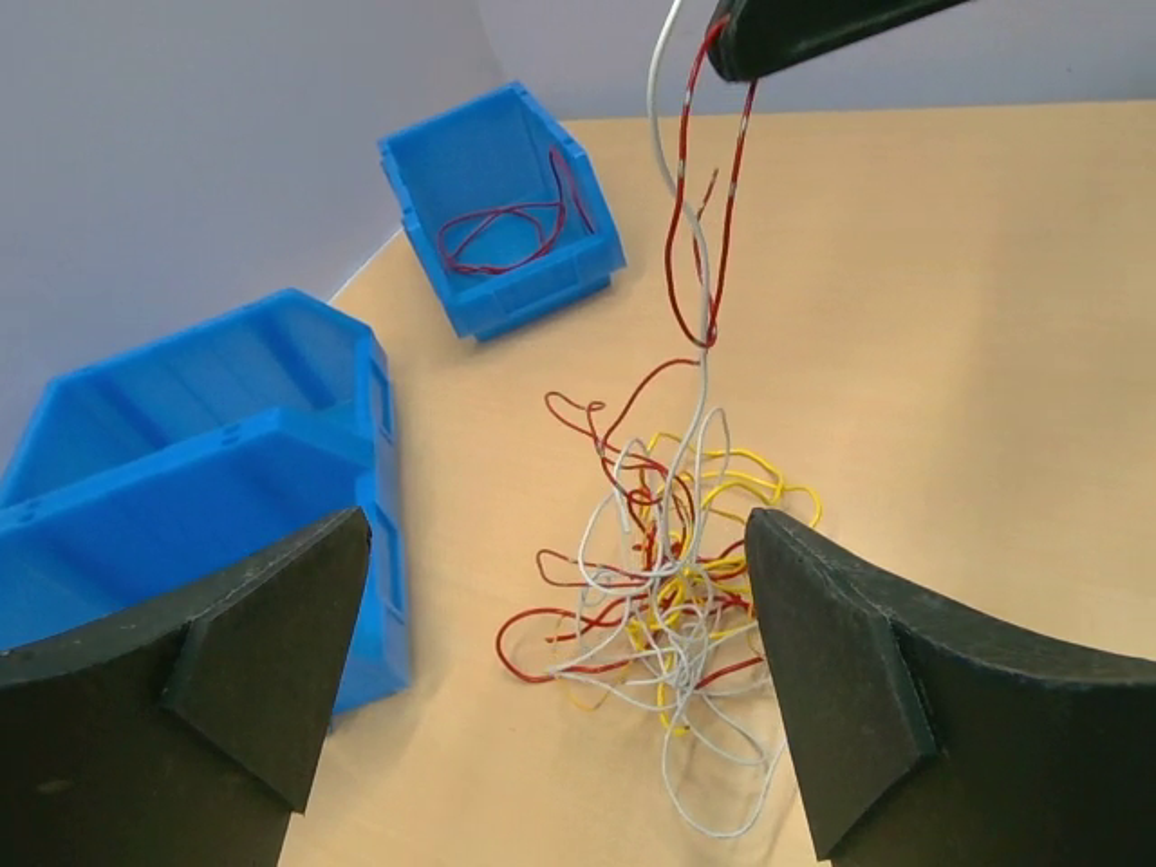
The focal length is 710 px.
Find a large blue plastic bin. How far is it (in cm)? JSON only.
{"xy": [475, 158], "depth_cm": 70.8}
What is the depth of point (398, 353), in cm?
63.1
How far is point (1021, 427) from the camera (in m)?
0.413
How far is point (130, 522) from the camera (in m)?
0.439
